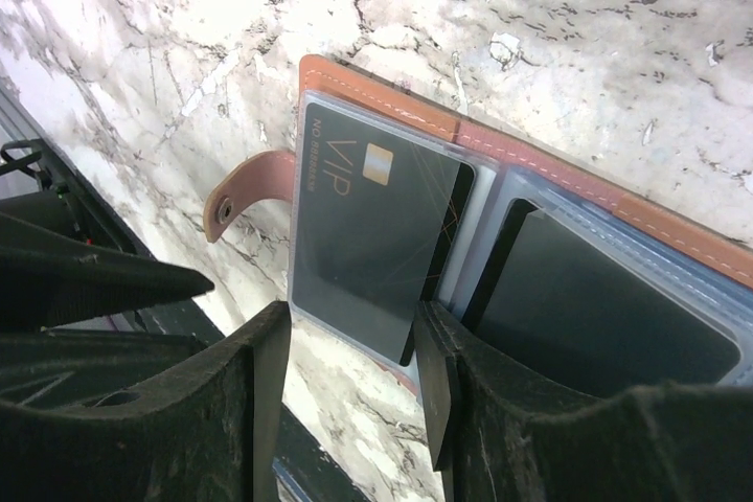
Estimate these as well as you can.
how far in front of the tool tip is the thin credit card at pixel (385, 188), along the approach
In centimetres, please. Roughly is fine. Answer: Approx. 2 cm.
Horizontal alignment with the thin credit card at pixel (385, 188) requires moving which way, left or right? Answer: Right.
